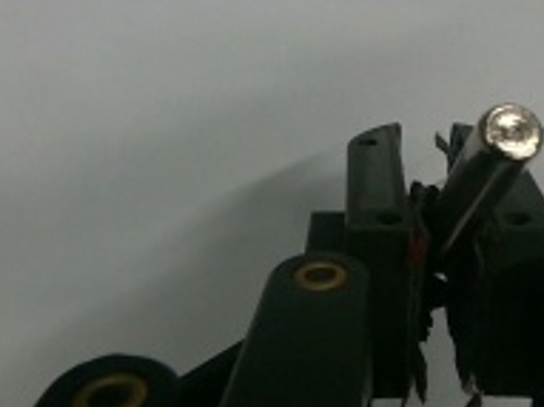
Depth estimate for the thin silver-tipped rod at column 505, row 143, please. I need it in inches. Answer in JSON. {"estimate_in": 2.6}
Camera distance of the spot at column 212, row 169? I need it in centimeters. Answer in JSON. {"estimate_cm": 12.8}
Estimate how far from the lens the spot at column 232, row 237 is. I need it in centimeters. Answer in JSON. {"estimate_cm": 12.3}
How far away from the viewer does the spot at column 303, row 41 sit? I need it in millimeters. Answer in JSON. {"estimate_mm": 140}
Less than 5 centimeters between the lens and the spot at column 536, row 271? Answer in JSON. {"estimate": false}
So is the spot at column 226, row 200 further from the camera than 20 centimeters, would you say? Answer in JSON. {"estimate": false}
